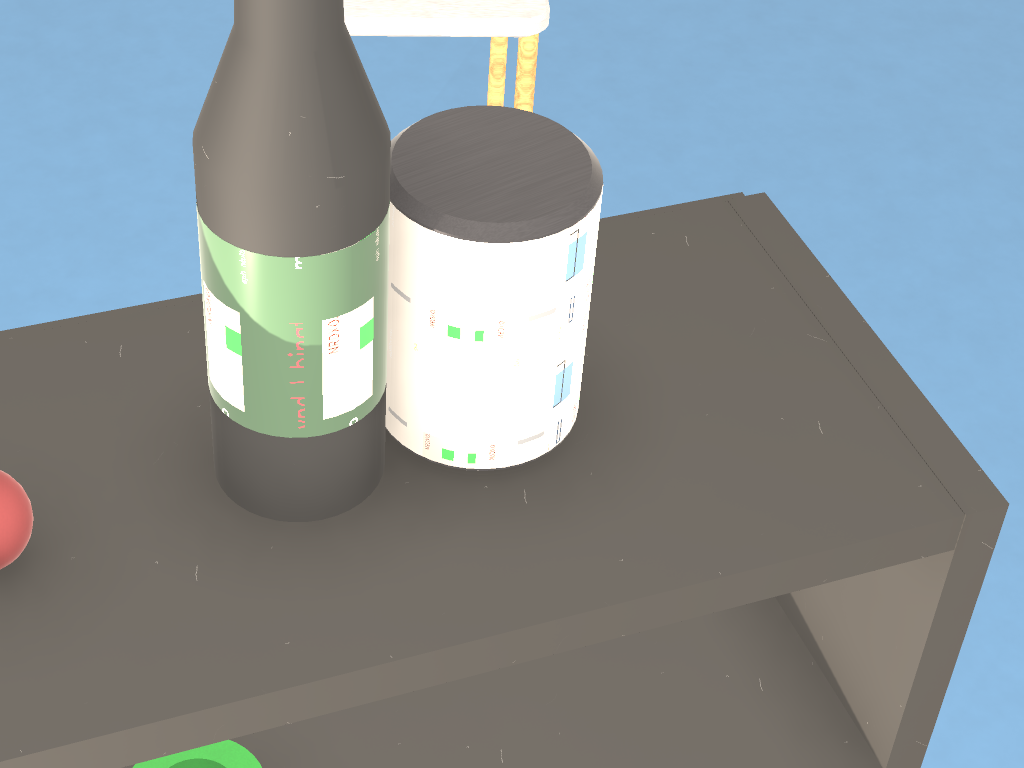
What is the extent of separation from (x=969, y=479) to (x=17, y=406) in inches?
13.53

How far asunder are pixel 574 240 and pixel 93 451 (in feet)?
0.622

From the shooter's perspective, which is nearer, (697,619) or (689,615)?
(689,615)

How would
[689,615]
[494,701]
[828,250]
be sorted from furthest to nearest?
[828,250], [494,701], [689,615]

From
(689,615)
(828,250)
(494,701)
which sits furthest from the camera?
(828,250)

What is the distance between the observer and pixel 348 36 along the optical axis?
549 mm

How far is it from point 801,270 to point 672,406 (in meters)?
0.102

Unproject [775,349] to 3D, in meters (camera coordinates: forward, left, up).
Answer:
(0.724, -0.102, 0.013)

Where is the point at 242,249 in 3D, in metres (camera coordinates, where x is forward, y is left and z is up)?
(0.567, 0.081, 0.041)

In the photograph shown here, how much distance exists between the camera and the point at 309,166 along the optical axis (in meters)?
0.547

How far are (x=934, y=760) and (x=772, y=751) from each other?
62.65 inches

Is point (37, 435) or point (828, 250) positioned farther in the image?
point (828, 250)

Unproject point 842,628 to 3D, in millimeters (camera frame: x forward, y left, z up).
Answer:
(773, -136, -101)

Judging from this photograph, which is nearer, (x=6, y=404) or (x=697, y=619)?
(x=6, y=404)

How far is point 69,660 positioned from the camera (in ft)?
1.942

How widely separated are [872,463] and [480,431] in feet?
0.478

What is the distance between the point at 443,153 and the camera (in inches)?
24.34

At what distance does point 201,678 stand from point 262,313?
116 millimetres

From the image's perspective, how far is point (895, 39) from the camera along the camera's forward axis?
11.528ft

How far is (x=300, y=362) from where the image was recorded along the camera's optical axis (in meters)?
0.593

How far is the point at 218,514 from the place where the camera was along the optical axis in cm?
64.2

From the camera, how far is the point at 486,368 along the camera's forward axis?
627 millimetres

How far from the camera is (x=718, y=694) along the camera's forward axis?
78.7cm
